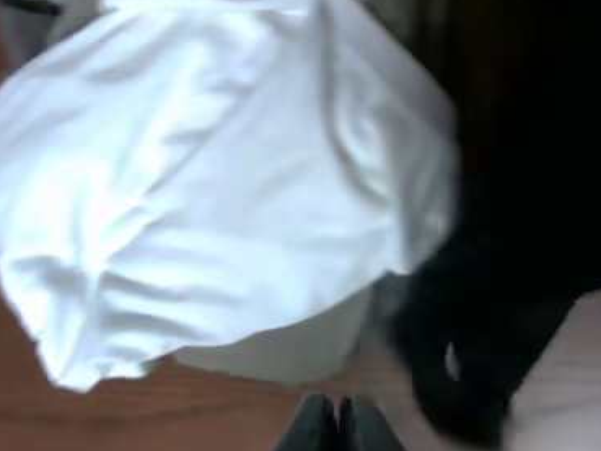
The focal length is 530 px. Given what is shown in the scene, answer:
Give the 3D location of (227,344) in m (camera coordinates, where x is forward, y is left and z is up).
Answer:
(0.281, 0.038, -0.063)

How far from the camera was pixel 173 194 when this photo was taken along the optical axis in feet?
0.859

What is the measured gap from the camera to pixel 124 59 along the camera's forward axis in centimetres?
26.6

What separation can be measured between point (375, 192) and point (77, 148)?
15.1cm

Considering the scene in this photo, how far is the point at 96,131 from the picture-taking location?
26.9 cm

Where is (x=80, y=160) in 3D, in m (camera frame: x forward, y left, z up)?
(0.273, 0.109, 0.033)

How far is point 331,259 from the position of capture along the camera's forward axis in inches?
9.56

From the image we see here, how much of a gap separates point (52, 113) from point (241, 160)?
0.349ft

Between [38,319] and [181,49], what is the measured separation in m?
0.161

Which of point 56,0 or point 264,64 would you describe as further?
point 56,0

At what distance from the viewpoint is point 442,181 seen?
0.775 ft

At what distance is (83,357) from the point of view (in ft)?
0.922

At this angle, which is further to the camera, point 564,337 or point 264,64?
point 564,337

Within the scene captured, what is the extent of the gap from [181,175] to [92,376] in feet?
0.391

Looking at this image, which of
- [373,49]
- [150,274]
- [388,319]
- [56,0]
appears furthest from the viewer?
[56,0]

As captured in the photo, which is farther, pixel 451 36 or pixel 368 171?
pixel 451 36

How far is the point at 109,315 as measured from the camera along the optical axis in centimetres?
28.0

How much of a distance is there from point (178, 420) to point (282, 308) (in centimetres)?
19.7

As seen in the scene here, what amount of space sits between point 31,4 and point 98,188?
0.146 meters

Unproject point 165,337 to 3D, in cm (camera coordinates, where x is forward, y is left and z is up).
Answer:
(27.5, 6.9, -5.7)

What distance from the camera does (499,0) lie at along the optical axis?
29.4 cm

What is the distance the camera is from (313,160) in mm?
229

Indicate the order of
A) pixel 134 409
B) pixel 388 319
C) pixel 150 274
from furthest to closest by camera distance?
pixel 134 409 → pixel 388 319 → pixel 150 274
